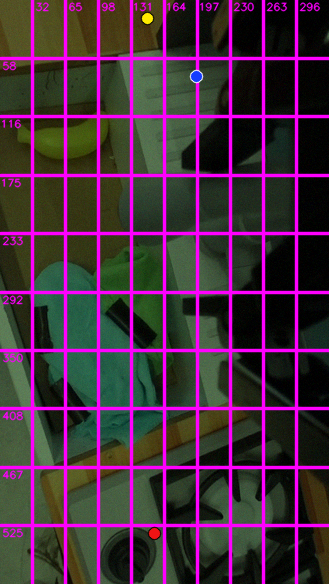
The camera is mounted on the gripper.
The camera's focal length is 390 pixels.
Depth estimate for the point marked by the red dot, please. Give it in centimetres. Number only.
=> 34.2
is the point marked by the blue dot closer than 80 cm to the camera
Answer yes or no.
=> Yes
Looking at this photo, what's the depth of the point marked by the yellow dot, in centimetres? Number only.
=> 32.9
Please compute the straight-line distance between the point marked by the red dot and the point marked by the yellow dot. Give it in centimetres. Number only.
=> 44.3
